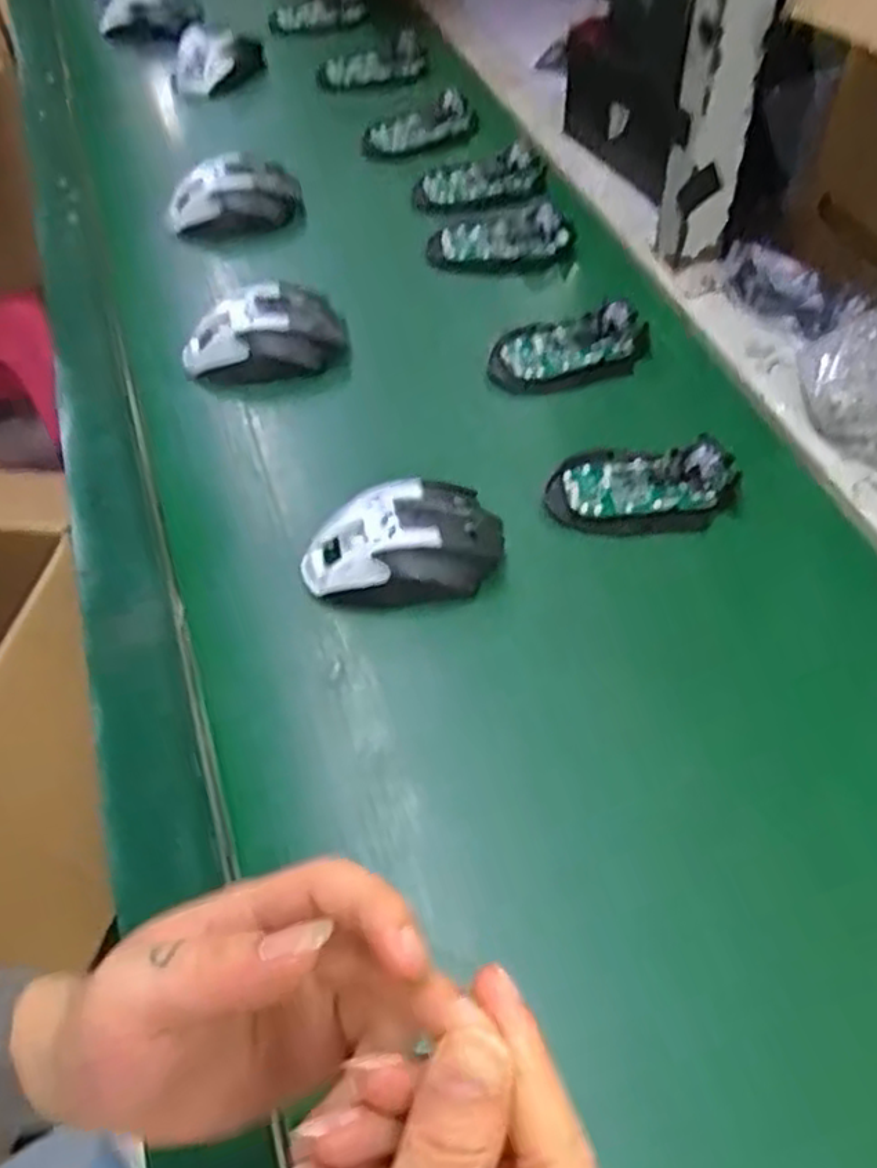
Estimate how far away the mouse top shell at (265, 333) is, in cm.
64.7
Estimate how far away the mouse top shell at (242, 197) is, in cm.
75.4
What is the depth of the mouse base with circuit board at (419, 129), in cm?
83.7
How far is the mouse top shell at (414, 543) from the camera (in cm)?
51.9
